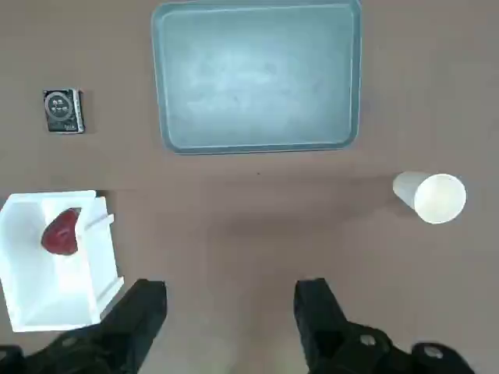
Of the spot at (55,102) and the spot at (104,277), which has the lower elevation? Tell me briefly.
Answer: It's the spot at (55,102).
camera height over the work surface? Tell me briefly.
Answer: It's 0.554 metres up.
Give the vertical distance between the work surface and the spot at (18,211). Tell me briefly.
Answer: It's 0.056 metres up.
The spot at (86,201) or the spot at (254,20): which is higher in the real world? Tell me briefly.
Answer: It's the spot at (86,201).
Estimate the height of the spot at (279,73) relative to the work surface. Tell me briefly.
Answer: It's 0.000 metres up.
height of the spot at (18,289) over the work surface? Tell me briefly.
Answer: It's 0.084 metres up.
